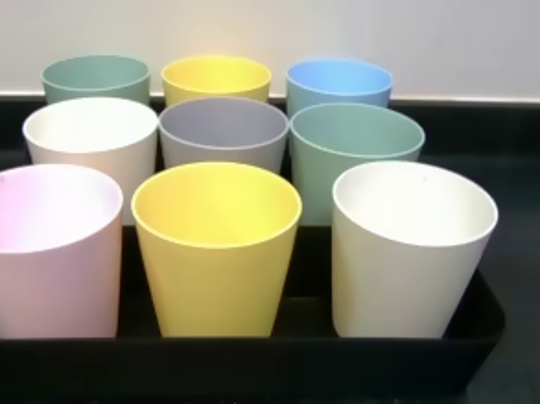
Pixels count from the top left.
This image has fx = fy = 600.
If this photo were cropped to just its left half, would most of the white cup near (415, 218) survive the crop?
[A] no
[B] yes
[A] no
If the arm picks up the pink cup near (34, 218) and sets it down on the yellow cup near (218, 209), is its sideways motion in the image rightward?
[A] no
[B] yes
[B] yes
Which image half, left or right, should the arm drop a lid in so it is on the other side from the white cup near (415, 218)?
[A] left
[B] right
[A] left
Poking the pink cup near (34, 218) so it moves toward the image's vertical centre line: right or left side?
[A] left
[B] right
[A] left
